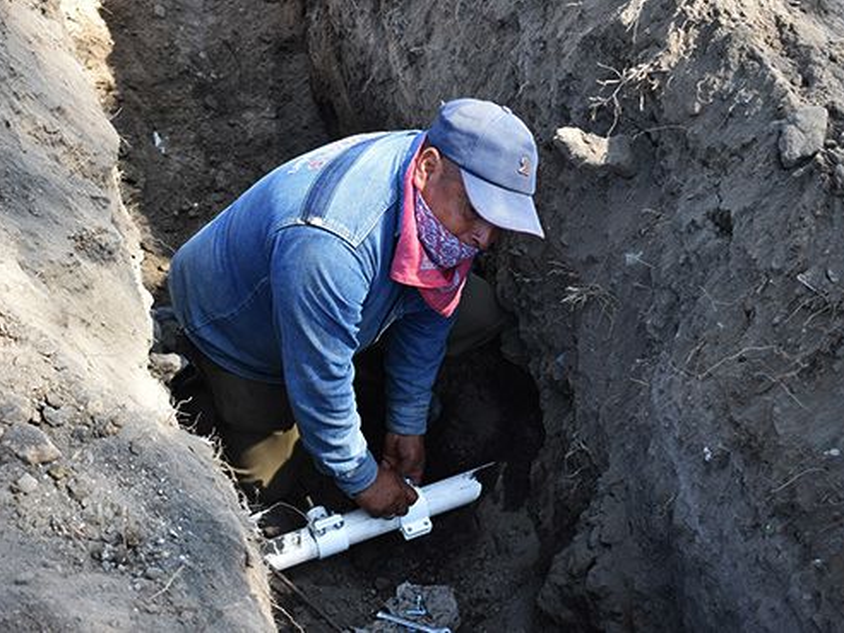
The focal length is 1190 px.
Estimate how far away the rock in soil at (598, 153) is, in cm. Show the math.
Opposite edges: (553, 144), (635, 157)
Real span ~ 28.7 cm
Span in pixels = sqrt((635 - 553)**2 + (157 - 144)**2) = 83 px
Distance = focal length * real span / span in pixels = 1190 * 28.7 / 83 = 411.5 cm
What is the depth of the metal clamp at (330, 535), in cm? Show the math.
Opposite edges: (318, 506), (336, 554)
Real span ~ 18.6 cm
Span in pixels = sqrt((336 - 318)**2 + (554 - 506)**2) = 51 px
Distance = focal length * real span / span in pixels = 1190 * 18.6 / 51 = 434.0 cm
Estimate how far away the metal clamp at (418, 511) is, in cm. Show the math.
Opposite edges: (415, 488), (415, 538)
Real span ~ 18.6 cm
Span in pixels = 538 - 488 = 50 px
Distance = focal length * real span / span in pixels = 1190 * 18.6 / 50 = 442.7 cm
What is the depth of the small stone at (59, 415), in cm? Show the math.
Opposite edges: (41, 412), (73, 414)
Real span ~ 8.4 cm
Span in pixels = sqrt((73 - 41)**2 + (414 - 412)**2) = 32 px
Distance = focal length * real span / span in pixels = 1190 * 8.4 / 32 = 312.4 cm
